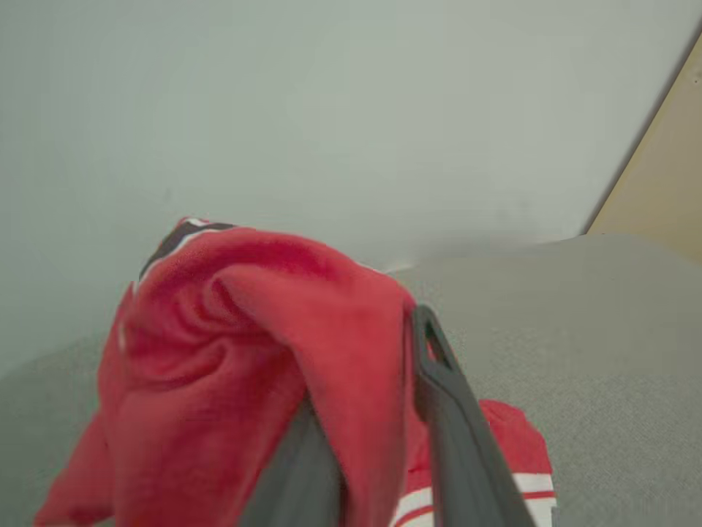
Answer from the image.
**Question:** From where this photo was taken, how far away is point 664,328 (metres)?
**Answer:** 0.307 metres.

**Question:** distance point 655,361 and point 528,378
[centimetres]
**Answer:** 13.2 centimetres.

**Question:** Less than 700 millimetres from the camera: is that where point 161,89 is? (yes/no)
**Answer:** Yes.

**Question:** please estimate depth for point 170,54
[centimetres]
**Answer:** 38.9 centimetres.

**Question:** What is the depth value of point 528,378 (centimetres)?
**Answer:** 24.4 centimetres.

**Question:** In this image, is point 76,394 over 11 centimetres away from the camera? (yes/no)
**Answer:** Yes.

